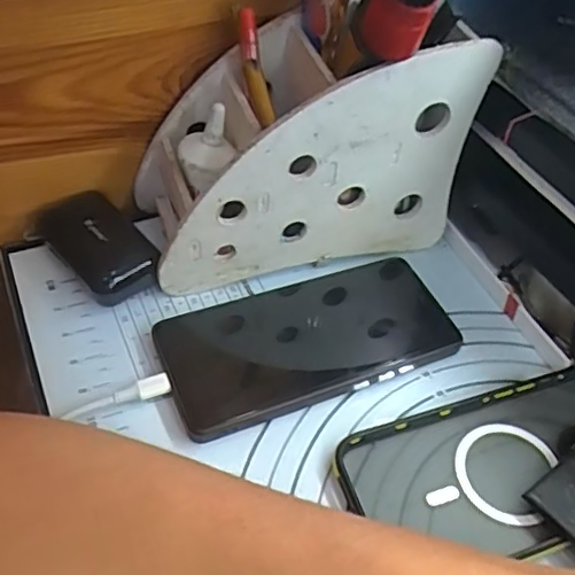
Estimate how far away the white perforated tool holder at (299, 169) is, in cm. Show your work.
Edge pixels: (137, 172), (479, 106)
Physical size ≈ 20.5 cm
Size in the image = √((479 − 137)² + (172 − 106)²) = 348 px
Focal length ≈ 660 px
Depth = focal length × physical size ÷ size in the image = 660 × 20.5 ÷ 348 = 38.9 cm
